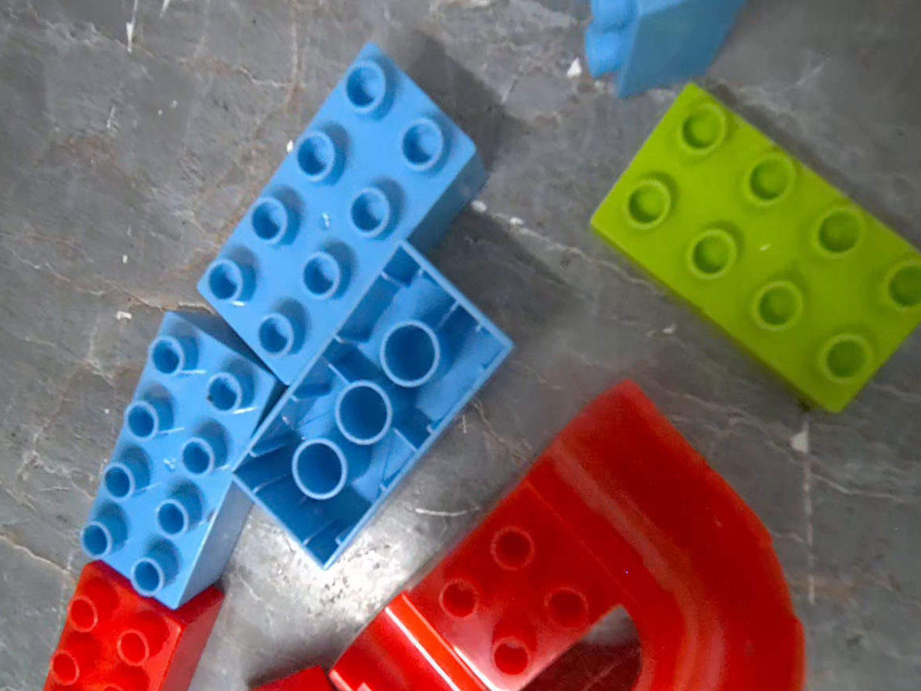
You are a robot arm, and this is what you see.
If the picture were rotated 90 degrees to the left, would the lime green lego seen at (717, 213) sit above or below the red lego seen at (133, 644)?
Above
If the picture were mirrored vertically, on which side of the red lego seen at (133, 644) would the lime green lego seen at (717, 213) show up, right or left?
Right
